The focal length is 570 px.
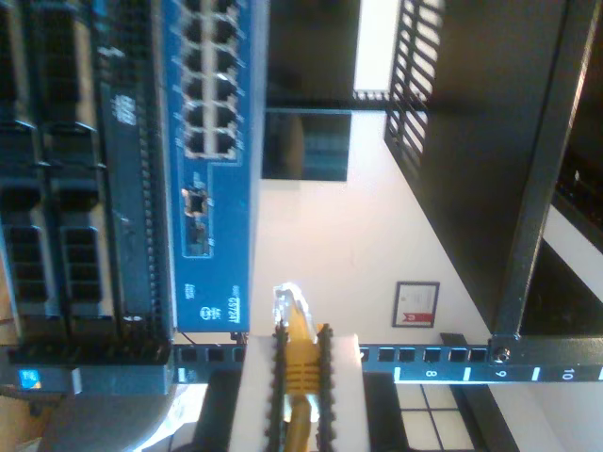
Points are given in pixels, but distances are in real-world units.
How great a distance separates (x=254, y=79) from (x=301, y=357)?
19.0 cm

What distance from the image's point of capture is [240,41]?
0.912 feet

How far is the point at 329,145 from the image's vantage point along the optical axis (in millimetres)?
2831

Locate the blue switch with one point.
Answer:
(212, 142)

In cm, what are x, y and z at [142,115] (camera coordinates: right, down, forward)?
(-8.1, -5.2, 28.1)

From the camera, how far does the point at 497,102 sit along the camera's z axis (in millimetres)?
358

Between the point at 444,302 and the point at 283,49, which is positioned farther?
the point at 444,302

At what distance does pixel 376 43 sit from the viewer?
2458mm

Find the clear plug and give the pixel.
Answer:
[287, 303]

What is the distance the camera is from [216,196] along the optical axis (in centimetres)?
31.2

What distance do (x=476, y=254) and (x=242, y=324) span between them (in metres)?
0.162

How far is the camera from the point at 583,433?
2.687 meters

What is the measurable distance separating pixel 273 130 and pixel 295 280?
90.7 centimetres

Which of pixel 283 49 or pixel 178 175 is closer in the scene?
pixel 178 175

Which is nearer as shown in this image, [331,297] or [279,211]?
[279,211]

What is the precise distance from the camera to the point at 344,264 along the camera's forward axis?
320.0 cm

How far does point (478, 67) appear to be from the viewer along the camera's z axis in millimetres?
392

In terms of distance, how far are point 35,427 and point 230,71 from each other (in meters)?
2.729

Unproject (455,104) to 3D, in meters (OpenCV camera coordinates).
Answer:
(0.112, -0.090, 0.438)
